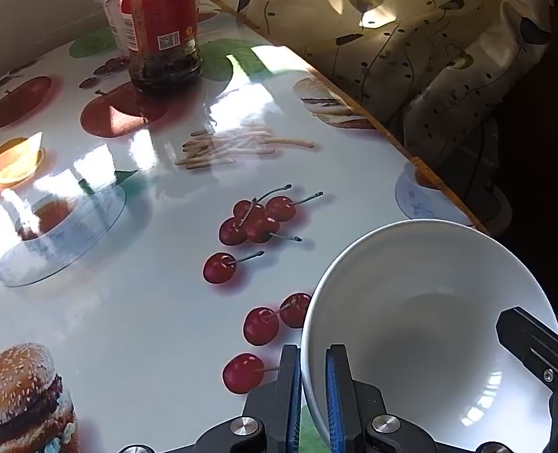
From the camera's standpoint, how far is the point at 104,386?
0.15 metres

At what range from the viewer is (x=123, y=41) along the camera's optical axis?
0.971 feet

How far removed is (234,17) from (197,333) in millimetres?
375

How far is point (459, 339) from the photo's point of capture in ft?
0.45

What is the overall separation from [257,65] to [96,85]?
15.7 centimetres

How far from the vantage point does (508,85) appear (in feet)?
1.20

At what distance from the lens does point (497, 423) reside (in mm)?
113

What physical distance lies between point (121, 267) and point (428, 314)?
0.16 metres

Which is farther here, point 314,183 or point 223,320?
point 314,183

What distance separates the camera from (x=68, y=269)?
18.4 centimetres

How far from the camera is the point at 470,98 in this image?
0.38 m

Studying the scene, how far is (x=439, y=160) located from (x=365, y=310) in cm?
39.0

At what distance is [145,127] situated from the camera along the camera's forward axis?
25.3cm

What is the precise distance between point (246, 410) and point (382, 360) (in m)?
0.07

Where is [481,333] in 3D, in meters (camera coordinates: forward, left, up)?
(0.134, -0.091, -0.047)

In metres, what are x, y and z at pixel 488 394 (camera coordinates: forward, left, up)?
(0.123, -0.092, -0.073)

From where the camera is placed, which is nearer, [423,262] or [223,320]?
[423,262]

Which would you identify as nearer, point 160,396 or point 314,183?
point 160,396

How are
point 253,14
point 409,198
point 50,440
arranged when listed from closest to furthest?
point 50,440, point 409,198, point 253,14

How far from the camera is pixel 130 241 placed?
19.6cm

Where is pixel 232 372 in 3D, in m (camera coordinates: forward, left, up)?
(0.157, 0.023, -0.069)

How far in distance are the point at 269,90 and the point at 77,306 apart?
21.6cm

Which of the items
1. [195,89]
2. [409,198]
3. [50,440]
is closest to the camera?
[50,440]
